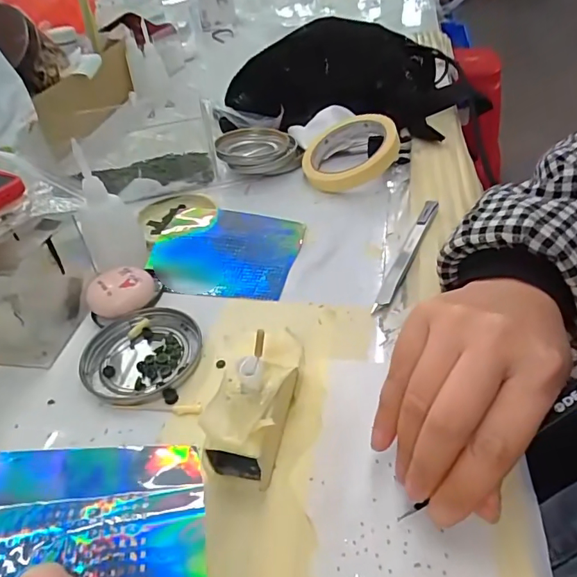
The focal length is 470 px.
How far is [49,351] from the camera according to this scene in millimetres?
326

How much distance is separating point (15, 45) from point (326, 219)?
0.44 meters

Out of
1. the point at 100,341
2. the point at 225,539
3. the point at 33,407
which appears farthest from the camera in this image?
the point at 100,341

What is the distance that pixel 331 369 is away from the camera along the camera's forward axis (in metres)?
0.30

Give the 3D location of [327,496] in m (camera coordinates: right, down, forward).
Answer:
(0.020, 0.105, 0.236)

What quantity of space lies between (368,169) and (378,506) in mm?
305

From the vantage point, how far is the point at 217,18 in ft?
3.62

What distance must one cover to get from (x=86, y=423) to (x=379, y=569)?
185 mm

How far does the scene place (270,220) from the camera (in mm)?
421

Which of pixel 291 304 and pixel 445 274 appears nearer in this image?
pixel 445 274

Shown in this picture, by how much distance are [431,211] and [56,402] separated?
0.32m

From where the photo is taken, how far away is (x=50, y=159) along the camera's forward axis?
1.608 ft

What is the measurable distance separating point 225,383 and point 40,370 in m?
0.15

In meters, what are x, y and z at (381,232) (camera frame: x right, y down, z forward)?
(0.081, -0.049, 0.405)

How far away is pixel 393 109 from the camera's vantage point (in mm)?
515

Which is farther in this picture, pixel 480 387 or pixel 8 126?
pixel 8 126

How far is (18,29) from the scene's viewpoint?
53.4cm

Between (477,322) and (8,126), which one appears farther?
(8,126)

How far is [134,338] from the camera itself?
1.094 ft

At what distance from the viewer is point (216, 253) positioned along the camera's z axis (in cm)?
39.3

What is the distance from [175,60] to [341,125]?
555mm

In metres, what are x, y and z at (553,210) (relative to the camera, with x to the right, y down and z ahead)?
(0.154, -0.045, 0.271)

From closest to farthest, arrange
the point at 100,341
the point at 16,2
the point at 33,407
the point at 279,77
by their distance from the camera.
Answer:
the point at 33,407 → the point at 100,341 → the point at 279,77 → the point at 16,2
